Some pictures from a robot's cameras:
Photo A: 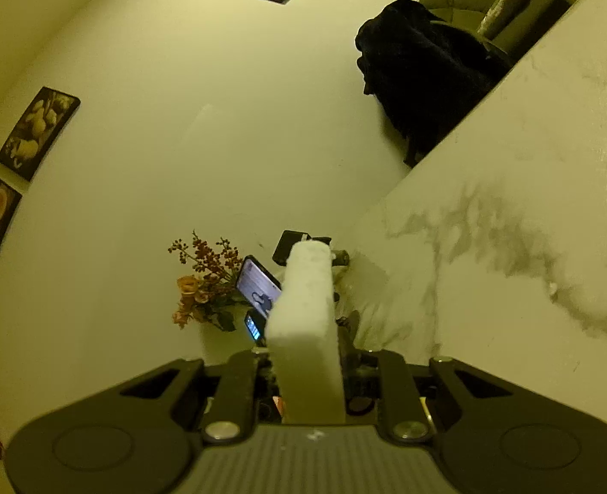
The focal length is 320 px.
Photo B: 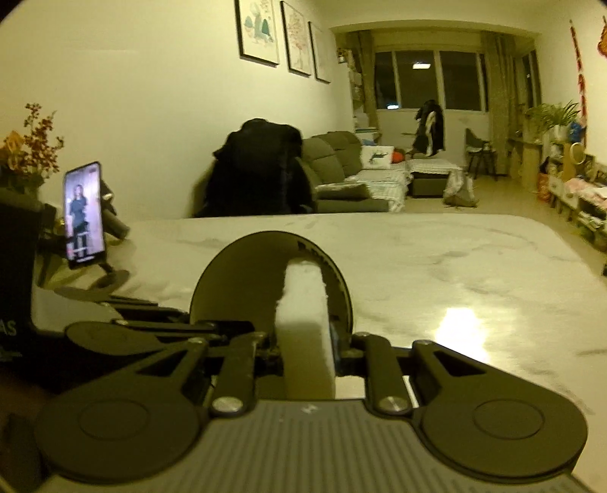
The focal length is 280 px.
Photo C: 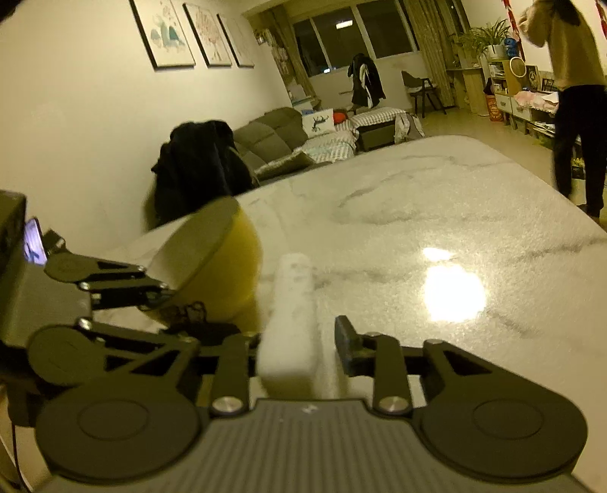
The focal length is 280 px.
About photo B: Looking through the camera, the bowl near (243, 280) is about 6.5 inches away.
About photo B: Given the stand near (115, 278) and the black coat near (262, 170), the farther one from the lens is the black coat.
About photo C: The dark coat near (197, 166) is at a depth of 39.2 inches.
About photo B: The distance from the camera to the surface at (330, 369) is 3.5 inches.
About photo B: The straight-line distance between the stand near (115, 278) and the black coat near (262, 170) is 31.6 inches.
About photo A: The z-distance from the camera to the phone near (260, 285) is 18.3 inches.
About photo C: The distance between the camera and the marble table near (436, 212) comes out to 10.1 inches.
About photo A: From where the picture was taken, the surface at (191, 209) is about 37.2 inches away.
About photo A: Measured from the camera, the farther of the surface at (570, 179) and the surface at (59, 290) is the surface at (59, 290).
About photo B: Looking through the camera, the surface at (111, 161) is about 29.8 inches away.
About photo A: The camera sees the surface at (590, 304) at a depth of 4.0 inches.
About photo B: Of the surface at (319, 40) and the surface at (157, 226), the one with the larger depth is the surface at (319, 40).
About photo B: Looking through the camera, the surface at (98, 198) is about 12.7 inches away.
